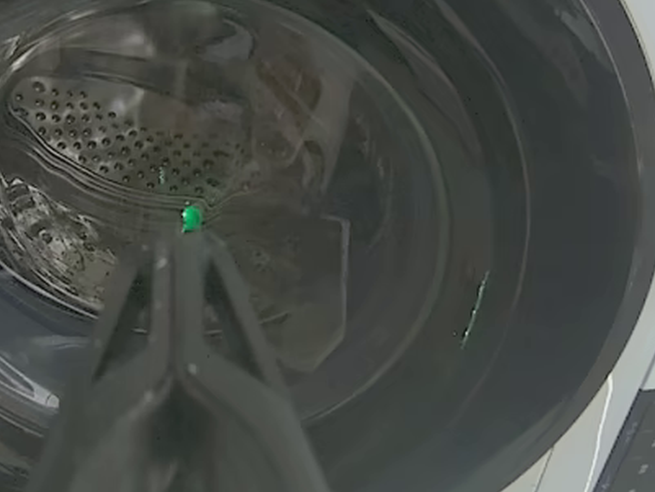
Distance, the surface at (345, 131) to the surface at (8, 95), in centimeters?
Close to 17.6 cm.
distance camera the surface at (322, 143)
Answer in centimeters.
Around 42.3 cm.
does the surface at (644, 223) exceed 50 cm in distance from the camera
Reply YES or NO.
NO
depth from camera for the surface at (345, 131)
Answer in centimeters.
Approximately 41.1 cm.
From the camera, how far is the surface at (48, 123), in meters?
It's roughly 0.420 m from the lens.
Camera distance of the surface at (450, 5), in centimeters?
I'd estimate 33.9 cm.
